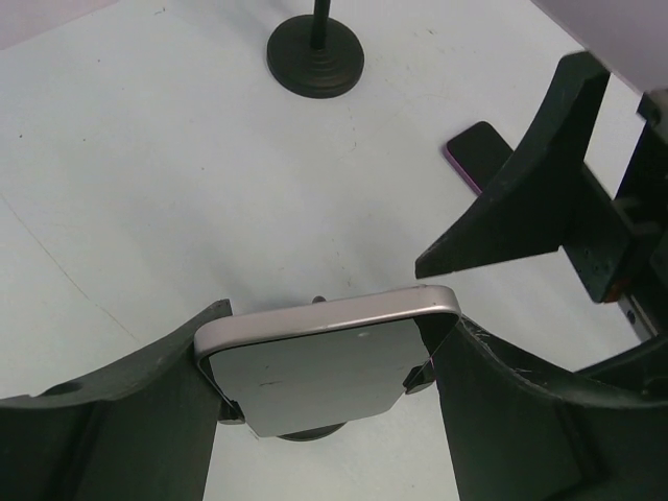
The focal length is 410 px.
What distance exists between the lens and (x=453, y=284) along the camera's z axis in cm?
40.5

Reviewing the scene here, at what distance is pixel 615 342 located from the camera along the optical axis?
41.2 centimetres

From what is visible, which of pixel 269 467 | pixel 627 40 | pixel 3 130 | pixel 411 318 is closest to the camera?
pixel 411 318

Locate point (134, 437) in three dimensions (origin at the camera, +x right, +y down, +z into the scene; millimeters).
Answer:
(-38, 35, 76)

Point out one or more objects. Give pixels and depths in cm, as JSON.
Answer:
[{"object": "dark purple-edged slab", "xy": [475, 154], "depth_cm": 45.5}, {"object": "phone", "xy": [324, 371], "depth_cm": 13.3}, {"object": "table", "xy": [157, 157], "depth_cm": 40.6}]

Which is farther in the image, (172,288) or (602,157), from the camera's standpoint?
(602,157)

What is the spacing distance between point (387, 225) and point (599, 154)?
0.964ft

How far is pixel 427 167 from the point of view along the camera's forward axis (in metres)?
0.449

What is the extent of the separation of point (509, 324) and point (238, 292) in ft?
0.867

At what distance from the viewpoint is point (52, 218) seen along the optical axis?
37.0 centimetres

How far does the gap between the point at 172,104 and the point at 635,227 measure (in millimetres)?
423

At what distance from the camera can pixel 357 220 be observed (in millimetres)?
414

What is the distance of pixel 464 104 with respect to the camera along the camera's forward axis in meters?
0.488

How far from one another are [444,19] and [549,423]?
586 millimetres

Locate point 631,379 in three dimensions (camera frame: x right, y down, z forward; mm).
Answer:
(92, 39, 126)

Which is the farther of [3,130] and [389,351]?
[3,130]

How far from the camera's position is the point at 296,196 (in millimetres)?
413

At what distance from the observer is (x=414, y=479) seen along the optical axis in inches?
13.43
